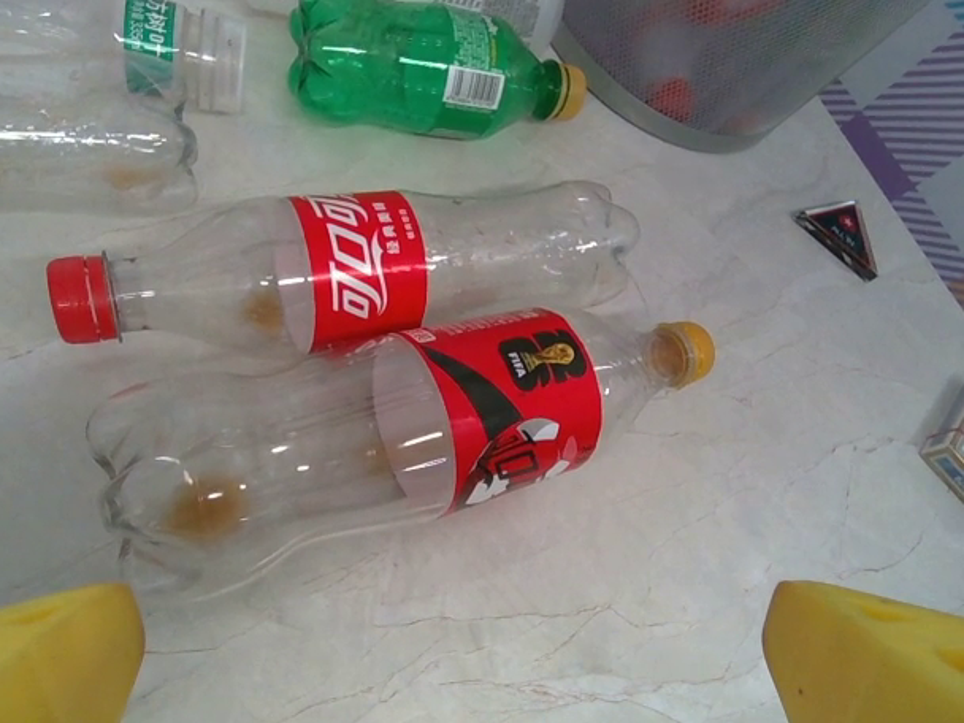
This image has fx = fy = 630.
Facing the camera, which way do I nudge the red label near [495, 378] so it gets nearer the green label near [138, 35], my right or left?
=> right
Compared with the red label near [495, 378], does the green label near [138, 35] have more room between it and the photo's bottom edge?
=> yes
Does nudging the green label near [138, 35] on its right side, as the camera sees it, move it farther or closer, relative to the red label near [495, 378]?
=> farther
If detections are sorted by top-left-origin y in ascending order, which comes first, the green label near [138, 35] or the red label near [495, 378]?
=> the green label
